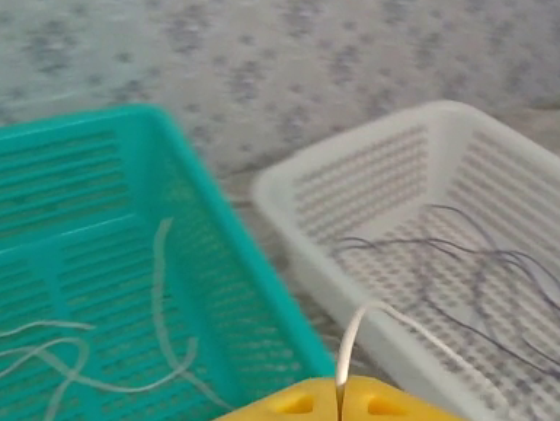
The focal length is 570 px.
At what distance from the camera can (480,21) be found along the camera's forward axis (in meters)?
0.668

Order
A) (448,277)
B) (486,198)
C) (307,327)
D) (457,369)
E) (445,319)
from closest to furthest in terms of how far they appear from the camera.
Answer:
(307,327), (457,369), (445,319), (448,277), (486,198)

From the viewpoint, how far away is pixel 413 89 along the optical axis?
69.4 cm

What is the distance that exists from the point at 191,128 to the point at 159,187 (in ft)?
0.296

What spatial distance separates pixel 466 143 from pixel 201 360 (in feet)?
1.071

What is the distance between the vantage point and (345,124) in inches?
26.89

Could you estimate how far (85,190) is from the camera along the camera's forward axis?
53.5 cm

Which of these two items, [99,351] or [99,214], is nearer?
[99,351]

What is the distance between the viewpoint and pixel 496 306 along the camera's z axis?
497mm

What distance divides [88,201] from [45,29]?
0.506 feet

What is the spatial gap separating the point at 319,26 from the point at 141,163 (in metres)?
0.224

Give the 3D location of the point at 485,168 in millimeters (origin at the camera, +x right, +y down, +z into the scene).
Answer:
(203, -42, 550)

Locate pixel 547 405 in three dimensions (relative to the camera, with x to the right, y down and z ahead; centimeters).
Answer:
(20.7, 15.1, 42.7)

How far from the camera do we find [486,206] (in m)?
0.557

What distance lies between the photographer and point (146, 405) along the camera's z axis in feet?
1.384

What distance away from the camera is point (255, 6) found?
535mm

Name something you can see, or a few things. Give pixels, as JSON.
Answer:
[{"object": "cream cable", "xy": [352, 335]}]

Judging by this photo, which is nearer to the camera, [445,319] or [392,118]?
[445,319]
